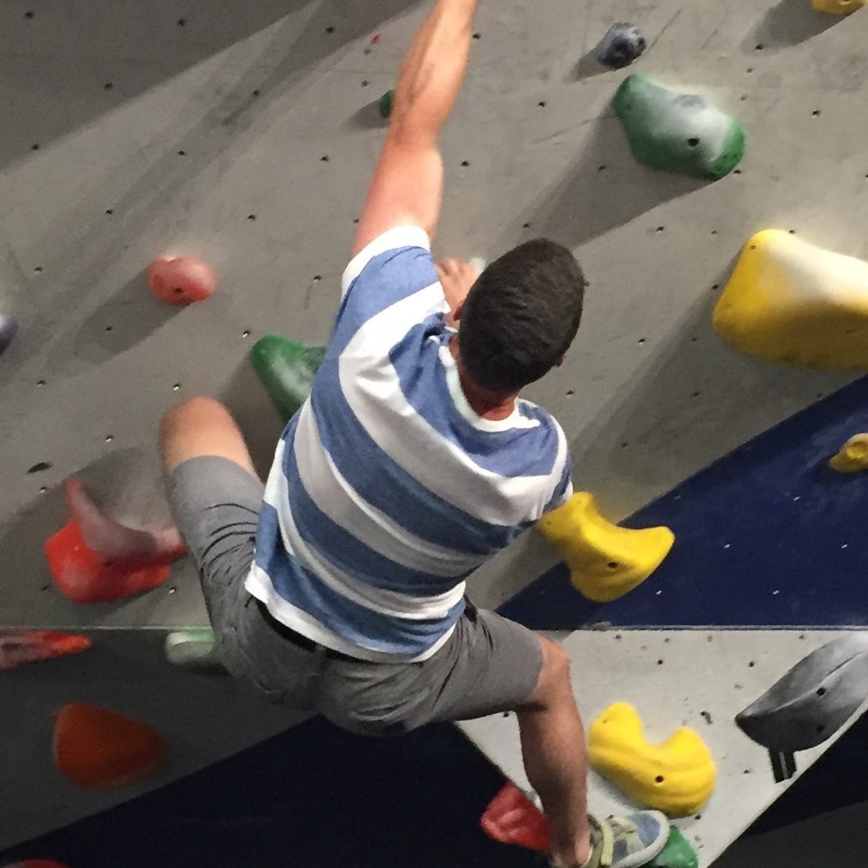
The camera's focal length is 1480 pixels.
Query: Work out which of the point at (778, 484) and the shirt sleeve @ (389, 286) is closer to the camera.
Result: The shirt sleeve @ (389, 286)
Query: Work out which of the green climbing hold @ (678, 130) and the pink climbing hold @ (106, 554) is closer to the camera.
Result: The green climbing hold
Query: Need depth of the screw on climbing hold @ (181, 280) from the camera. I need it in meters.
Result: 2.728 m
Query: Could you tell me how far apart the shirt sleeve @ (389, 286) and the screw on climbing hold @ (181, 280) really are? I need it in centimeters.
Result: 55.5 cm
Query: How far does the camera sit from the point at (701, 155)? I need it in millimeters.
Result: 2693 mm
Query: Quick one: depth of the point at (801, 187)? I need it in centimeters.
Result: 278.0 cm
